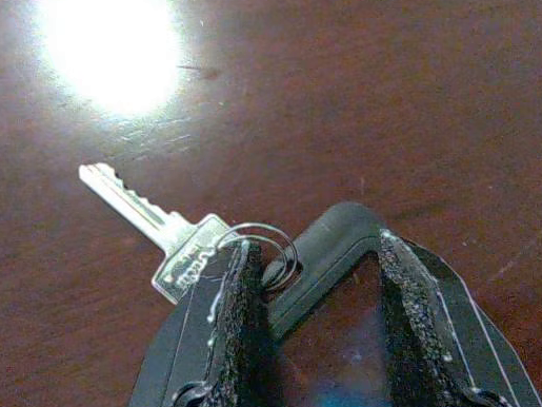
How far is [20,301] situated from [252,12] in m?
0.098

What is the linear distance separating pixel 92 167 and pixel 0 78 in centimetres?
3.4

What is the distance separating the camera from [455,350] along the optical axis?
7.0cm

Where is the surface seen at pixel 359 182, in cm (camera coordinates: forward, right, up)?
(11.9, 2.4, 0.6)

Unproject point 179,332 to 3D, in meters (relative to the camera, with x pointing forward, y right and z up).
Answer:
(0.076, -0.016, -0.023)

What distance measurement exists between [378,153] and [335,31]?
0.123 feet

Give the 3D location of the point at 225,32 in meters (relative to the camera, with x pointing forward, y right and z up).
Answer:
(0.119, -0.013, 0.048)

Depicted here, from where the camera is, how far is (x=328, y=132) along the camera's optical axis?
120mm

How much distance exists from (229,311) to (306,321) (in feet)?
0.125

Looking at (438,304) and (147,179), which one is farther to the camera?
(147,179)

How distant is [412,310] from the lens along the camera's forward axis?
82mm

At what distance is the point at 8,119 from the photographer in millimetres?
112

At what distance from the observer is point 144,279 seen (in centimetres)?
11.0

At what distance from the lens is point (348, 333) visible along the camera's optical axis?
114 mm

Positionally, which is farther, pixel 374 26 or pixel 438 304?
pixel 374 26

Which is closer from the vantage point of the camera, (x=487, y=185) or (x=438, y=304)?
(x=438, y=304)

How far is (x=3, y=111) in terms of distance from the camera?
0.367 ft

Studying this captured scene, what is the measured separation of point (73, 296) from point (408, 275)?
8.2cm

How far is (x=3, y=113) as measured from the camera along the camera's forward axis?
112 mm

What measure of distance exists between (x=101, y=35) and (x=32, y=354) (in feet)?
0.278

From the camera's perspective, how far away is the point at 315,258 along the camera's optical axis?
0.113m
